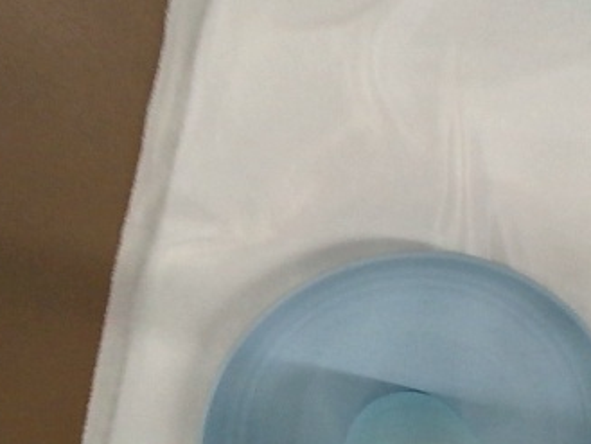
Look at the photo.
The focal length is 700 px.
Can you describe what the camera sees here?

A round blue dish sits on a pale, slightly creased cloth, cut off by the bottom and right edges of the photo. A smaller round blue-green shape is partly visible inside it at the bottom. A plain brown surface runs down the left side.

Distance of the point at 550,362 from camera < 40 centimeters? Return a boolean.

True

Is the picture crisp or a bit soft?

A bit soft and blurry.

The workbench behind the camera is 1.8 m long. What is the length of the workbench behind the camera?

1.8 m

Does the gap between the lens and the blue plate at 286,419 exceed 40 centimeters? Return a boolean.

False

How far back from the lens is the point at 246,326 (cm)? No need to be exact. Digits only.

32

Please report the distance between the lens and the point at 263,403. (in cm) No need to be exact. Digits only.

32

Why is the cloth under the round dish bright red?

The cloth isn't red; it's white or off-white.

